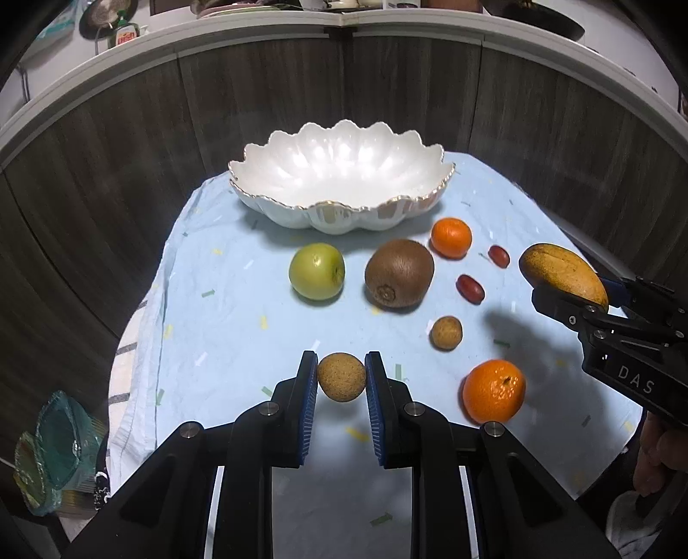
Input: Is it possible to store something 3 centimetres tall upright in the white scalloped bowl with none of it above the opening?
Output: Yes.
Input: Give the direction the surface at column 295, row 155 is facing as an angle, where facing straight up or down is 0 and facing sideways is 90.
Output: 50 degrees.
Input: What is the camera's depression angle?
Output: 48 degrees.
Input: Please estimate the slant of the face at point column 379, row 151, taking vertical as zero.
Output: 35 degrees.
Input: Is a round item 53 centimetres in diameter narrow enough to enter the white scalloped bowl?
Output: No.
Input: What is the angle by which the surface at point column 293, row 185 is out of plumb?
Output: 76 degrees.
